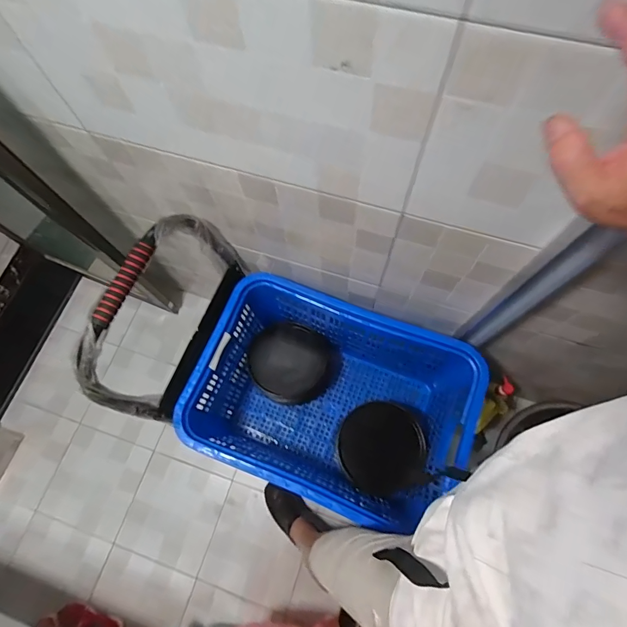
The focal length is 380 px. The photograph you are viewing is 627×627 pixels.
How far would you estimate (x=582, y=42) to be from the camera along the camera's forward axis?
1.080 ft

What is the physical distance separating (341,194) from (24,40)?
1.641 feet

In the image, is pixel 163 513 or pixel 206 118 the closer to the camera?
pixel 206 118

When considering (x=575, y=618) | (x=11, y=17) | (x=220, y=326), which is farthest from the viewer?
(x=220, y=326)

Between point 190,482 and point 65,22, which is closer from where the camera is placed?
point 65,22

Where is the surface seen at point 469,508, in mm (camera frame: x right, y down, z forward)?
(154, 192, 376)

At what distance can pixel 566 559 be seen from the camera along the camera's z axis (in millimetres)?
242

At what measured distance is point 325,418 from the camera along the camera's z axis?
3.943ft

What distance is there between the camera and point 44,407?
1.36m

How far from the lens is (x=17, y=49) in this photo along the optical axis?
0.56 meters

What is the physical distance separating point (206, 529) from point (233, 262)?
0.89m

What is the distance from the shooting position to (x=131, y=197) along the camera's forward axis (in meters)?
0.88

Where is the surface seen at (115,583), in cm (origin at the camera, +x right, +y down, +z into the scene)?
(-61.2, 83.5, 118.1)

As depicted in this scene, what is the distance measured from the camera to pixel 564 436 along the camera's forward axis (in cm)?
34.6

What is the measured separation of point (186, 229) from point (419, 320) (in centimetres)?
60.0

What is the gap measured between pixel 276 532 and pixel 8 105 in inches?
50.82

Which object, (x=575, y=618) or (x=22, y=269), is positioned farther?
(x=22, y=269)

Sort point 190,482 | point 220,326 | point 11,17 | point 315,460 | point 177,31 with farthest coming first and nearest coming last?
point 190,482 > point 315,460 > point 220,326 > point 11,17 > point 177,31

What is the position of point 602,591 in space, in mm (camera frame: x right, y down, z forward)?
(156, 150, 207)

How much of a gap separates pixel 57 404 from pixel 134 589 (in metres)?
0.67

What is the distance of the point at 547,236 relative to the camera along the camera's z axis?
56.1 cm

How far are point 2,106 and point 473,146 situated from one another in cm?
82.3

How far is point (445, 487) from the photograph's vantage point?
105.8 cm
